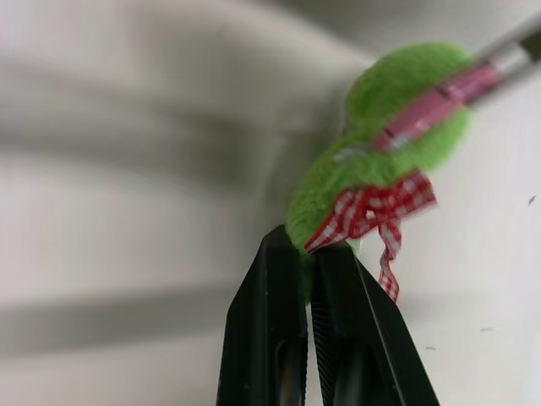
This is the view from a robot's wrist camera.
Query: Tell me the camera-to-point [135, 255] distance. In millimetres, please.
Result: 83 mm or so.
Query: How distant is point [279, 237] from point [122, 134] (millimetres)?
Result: About 43 mm.
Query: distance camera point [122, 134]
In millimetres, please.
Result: Estimated at 76 mm.
